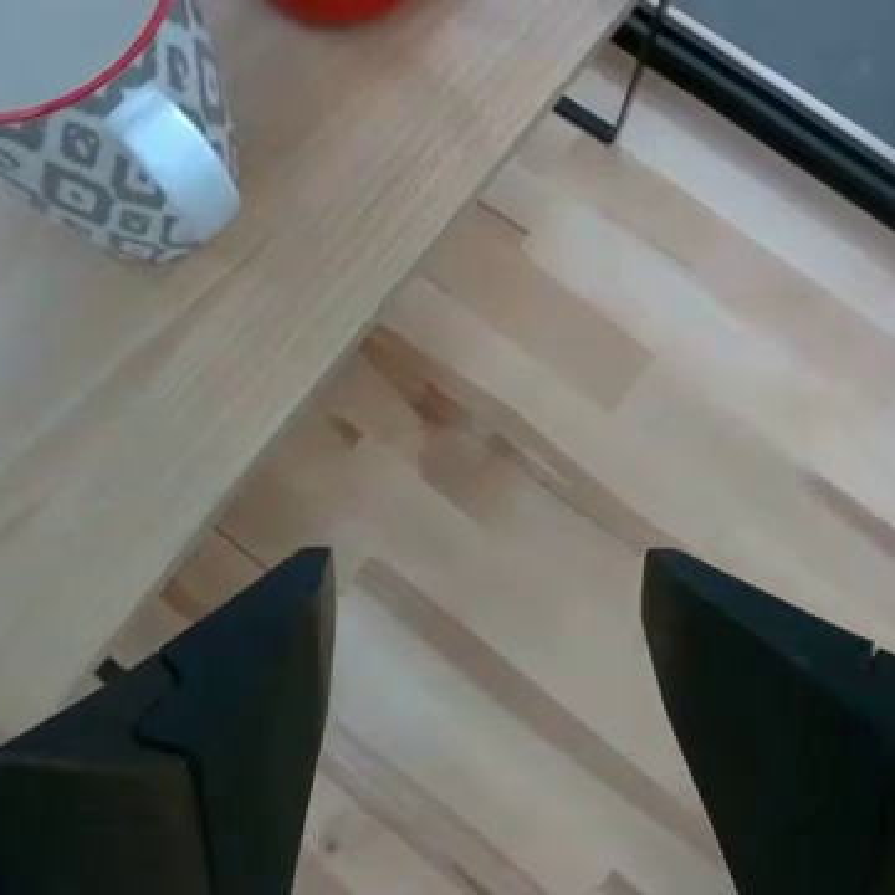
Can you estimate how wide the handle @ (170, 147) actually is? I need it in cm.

1.6cm

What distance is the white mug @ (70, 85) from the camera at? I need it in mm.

192mm

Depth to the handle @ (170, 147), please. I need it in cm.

20.2cm

